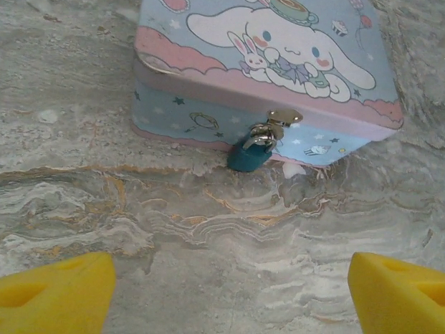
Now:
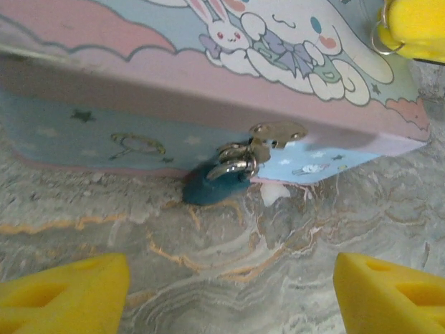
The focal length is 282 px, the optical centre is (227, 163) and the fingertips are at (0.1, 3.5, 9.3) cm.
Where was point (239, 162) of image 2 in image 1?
[263, 136]
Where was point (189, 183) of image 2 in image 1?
[231, 154]
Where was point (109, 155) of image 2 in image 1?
[186, 128]
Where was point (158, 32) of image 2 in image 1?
[218, 60]
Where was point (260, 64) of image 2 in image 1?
[273, 76]
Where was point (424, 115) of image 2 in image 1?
[399, 112]
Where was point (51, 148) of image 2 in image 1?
[156, 122]
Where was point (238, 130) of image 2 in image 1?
[260, 114]
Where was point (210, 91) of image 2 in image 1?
[243, 90]
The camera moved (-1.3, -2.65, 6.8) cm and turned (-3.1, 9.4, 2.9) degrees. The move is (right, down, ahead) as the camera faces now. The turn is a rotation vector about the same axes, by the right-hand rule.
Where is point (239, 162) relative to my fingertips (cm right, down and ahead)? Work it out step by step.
Match in image 1: (263, 136)
Lens distortion: small
With the camera's turn undone = (263, 136) rotated by (3.1, -9.4, -2.9) degrees = (215, 120)
Shift in y = 120 - 162 = -42 px
Pixels from centre = 120 - 163 = -43 px
Depth = (focal length · move down - pixels from centre · move ahead) / shift = (282 · (-2.65) - (-43) · 6.8) / (-42) = (-747.3 - (-292.4)) / (-42) = -454.9 / (-42) = 10.8 cm
Right of the camera = (x - centre x) · depth / focal length = (239 - 227) · 10.8 / 282 = 0.5 cm
Down from the camera = (y - centre y) · depth / focal length = (162 - 163) · 10.8 / 282 = 0.0 cm
Offset = (right, down, depth) - fingertips = (0.5, 0.0, 10.8) - (0.1, 3.5, 9.3) = (0.4, -3.5, 1.5) cm
Between the fingers? no
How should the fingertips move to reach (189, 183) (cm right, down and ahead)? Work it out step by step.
Match in image 1: (231, 154)
Lens distortion: small
With the camera's turn undone = (231, 154) rotated by (3.1, -9.4, -2.9) degrees = (183, 139)
Shift in y = 139 - 183 = -44 px
Pixels from centre = 139 - 163 = -24 px
Depth = (focal length · move down - pixels from centre · move ahead) / shift = (282 · (-2.65) - (-24) · 6.8) / (-44) = (-747.3 - (-163.2)) / (-44) = -584.1 / (-44) = 13.3 cm
Right of the camera = (x - centre x) · depth / focal length = (189 - 227) · 13.3 / 282 = -1.8 cm
Down from the camera = (y - centre y) · depth / focal length = (183 - 163) · 13.3 / 282 = 0.9 cm
Offset = (right, down, depth) - fingertips = (-1.8, 0.9, 13.3) - (0.1, 3.5, 9.3) = (-1.9, -2.6, 4.0) cm
Between the fingers? no
